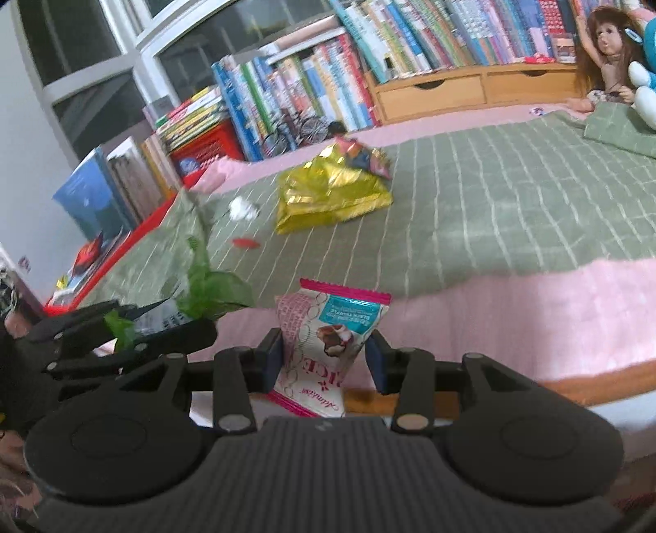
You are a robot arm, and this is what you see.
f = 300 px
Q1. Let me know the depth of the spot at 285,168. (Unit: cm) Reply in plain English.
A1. The camera is separated from the spot at 285,168 by 59.0 cm.

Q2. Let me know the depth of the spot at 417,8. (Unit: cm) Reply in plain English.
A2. The camera is separated from the spot at 417,8 by 47.2 cm.

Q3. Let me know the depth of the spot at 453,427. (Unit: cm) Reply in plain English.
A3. The camera is separated from the spot at 453,427 by 5.3 cm.

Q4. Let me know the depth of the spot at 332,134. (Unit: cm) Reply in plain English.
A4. The camera is separated from the spot at 332,134 by 68.9 cm.

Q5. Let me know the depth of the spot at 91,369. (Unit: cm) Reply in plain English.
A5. The camera is separated from the spot at 91,369 by 11.7 cm.

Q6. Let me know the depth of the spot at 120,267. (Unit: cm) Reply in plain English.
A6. The camera is separated from the spot at 120,267 by 46.5 cm.

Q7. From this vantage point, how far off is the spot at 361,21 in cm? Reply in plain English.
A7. Relative to the camera, the spot at 361,21 sits at a depth of 52.6 cm.

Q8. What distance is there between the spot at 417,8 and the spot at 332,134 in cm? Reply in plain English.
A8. As the crow flies, the spot at 417,8 to the spot at 332,134 is 37.5 cm.

